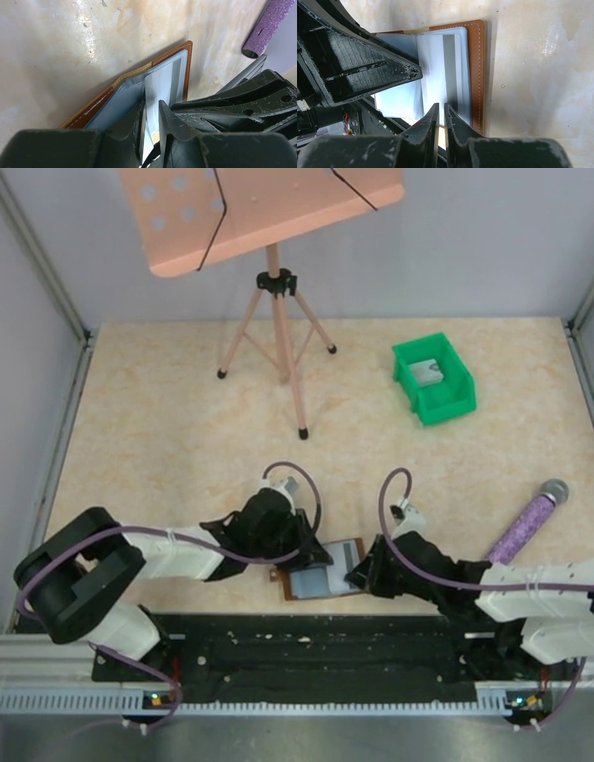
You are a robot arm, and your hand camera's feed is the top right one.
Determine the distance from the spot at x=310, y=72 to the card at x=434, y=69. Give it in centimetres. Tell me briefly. From the spot at x=310, y=72 to the card at x=434, y=69 it is 9.8 cm.
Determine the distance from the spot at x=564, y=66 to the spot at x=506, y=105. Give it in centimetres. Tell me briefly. From the spot at x=564, y=66 to the spot at x=506, y=105 it is 4.5 cm.
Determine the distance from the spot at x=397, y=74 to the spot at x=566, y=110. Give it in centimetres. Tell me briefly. From the spot at x=397, y=74 to the spot at x=566, y=110 it is 13.0 cm.
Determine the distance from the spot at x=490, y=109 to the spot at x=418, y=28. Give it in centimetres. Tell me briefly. From the spot at x=490, y=109 to the spot at x=418, y=28 it is 11.1 cm.
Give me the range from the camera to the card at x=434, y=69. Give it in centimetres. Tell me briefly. From where the picture was taken, the card at x=434, y=69 is about 15.0 cm away.
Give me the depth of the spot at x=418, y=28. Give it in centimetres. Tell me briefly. In camera coordinates, the spot at x=418, y=28 has a depth of 16.6 cm.
